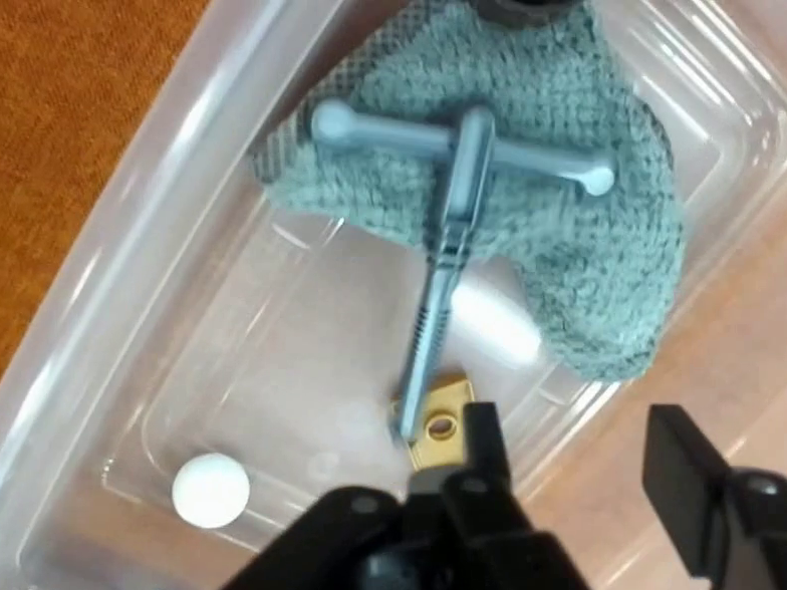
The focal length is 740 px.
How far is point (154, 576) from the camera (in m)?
0.366
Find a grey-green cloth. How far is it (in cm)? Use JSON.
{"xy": [591, 249], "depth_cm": 27.7}
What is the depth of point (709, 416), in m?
0.337
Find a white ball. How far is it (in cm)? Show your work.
Location: (212, 483)
Opposite edges: (172, 490), (249, 490)
Size in the image = 249 − 172 = 77 px
Real size ≈ 3.7 cm
Depth = focal length × real size ÷ size in the image = 740 × 3.7 ÷ 77 = 35.6 cm
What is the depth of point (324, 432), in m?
0.380
